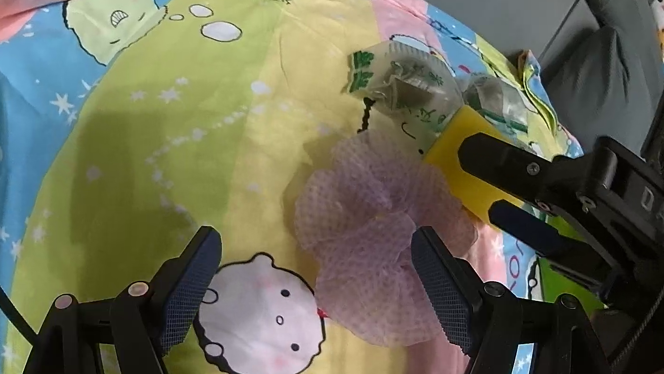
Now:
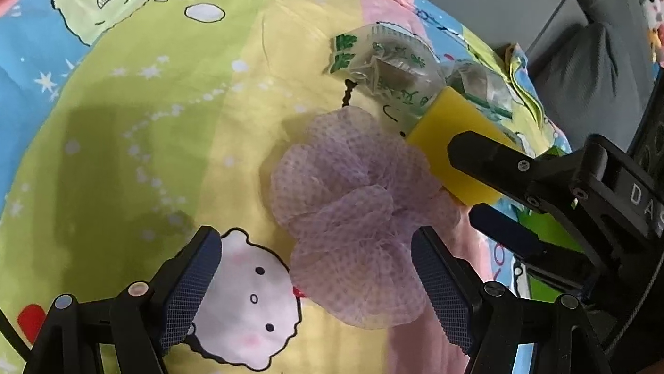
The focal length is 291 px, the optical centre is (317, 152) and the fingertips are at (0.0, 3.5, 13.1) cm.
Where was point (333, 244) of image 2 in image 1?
[357, 269]
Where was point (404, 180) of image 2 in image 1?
[425, 202]
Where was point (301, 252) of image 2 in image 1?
[326, 276]
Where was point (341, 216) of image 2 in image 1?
[365, 242]
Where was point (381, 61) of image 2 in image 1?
[399, 80]
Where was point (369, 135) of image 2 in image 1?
[392, 160]
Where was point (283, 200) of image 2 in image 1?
[308, 226]
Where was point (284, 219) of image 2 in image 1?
[309, 245]
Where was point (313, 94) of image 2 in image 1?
[334, 115]
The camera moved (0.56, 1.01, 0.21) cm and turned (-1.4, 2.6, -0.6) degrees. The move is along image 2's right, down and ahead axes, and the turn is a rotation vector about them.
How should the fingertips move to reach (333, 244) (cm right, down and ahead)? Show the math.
Match in image 1: (357, 269)
Lens distortion: too large to triangulate
Depth by eye ≈ 13.1 cm
Right of the camera ≈ 0.7 cm
Down from the camera ≈ 4.3 cm
From the fingertips = (right, down, depth) - fingertips = (0.7, 4.3, 13.1) - (0.0, 3.5, 13.1) = (0.7, 0.8, 0.0) cm
Between the fingers? yes
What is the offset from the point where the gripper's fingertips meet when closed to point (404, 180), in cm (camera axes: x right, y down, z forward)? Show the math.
Match in image 1: (425, 202)
Lens distortion: too large to triangulate
Depth by eye ≈ 16.3 cm
Right of the camera ≈ 5.1 cm
Down from the camera ≈ 1.6 cm
From the fingertips = (right, down, depth) - fingertips = (5.1, 1.6, 16.3) - (0.0, 3.5, 13.1) = (5.1, -1.9, 3.2) cm
Between the fingers? no
